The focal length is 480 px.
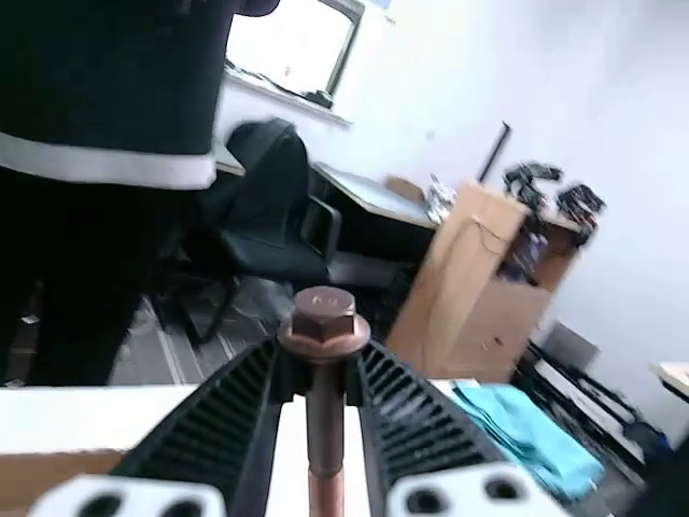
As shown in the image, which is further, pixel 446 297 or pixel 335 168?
pixel 335 168

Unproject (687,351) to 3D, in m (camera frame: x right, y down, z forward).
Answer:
(1.526, 0.419, 2.169)

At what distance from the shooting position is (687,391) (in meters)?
1.25

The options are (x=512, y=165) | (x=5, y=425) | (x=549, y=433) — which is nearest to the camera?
(x=5, y=425)

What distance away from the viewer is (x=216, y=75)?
28.59 inches

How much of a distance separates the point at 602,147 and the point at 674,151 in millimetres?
340

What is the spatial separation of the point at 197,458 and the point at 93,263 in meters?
0.84

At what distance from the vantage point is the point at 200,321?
1.76 metres

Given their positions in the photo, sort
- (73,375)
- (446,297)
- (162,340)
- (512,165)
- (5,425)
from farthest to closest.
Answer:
(512,165) → (446,297) → (162,340) → (73,375) → (5,425)

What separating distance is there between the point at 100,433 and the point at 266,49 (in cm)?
182.3

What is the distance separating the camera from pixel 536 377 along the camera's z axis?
2544 mm

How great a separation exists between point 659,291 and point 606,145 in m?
0.80

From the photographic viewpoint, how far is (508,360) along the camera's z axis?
215.4 centimetres

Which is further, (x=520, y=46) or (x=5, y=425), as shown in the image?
(x=520, y=46)

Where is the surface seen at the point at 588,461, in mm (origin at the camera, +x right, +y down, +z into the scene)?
(289, 242, 580)

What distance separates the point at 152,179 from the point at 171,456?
0.71 meters

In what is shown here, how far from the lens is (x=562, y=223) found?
6.120 feet

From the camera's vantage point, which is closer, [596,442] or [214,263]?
[214,263]

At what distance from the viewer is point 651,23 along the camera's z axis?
2461 mm

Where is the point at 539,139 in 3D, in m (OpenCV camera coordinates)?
(1.081, -0.656, 2.708)

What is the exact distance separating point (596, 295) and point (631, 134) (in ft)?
2.76

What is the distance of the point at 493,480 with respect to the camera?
7.5 cm

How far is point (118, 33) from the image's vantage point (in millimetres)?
616
